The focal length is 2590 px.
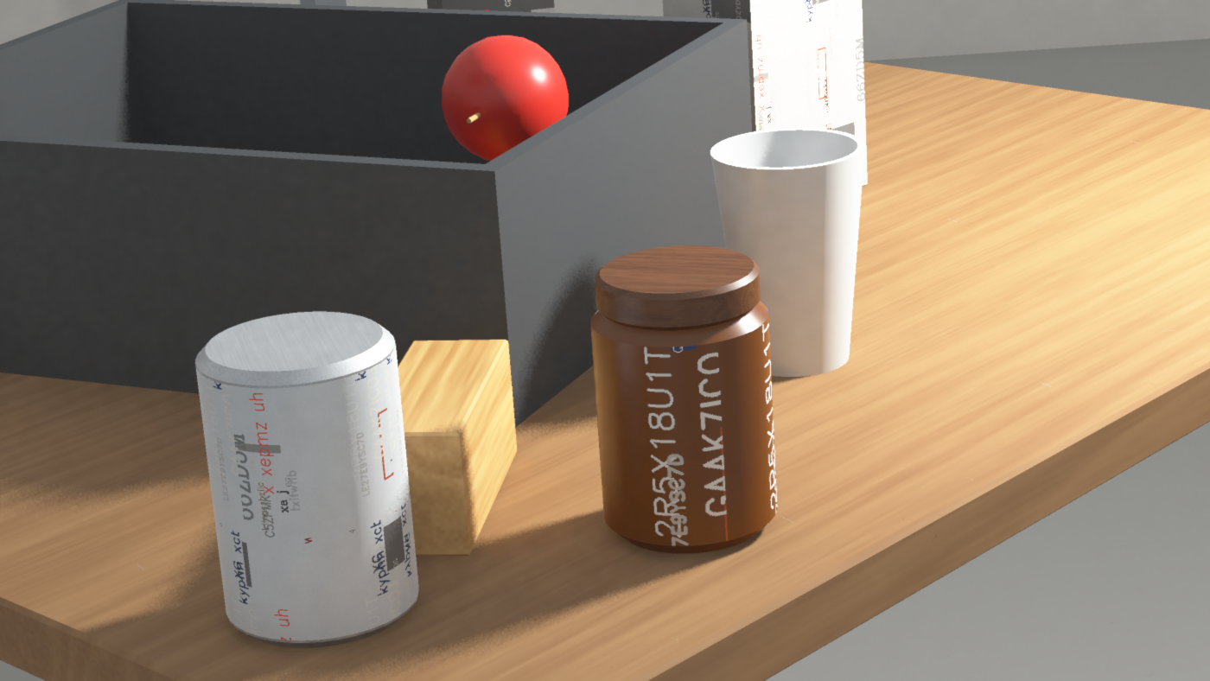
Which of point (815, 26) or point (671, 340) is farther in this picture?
point (815, 26)

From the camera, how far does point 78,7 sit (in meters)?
4.761

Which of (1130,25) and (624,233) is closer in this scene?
(624,233)

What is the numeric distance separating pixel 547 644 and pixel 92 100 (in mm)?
670

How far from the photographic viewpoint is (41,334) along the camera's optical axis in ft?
4.154

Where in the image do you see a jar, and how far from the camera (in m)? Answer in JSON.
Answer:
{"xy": [684, 398], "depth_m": 0.997}

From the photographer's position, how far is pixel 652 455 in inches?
39.69

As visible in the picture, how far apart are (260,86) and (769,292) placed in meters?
0.445

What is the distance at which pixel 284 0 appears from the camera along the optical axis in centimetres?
476.1

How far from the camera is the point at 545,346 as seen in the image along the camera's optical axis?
3.904 feet

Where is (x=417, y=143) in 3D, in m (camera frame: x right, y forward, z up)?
(-0.107, 1.484, 0.113)

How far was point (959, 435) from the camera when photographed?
1.125 m

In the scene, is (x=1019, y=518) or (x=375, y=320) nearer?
(x=1019, y=518)

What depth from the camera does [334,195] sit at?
1.168m

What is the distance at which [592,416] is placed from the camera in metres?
1.176

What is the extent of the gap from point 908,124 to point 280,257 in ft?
1.823

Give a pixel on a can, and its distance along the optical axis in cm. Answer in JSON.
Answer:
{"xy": [308, 478], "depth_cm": 94.0}

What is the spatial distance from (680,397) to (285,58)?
579 mm

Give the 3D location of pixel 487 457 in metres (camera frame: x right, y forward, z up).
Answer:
(-0.049, 1.074, -0.049)
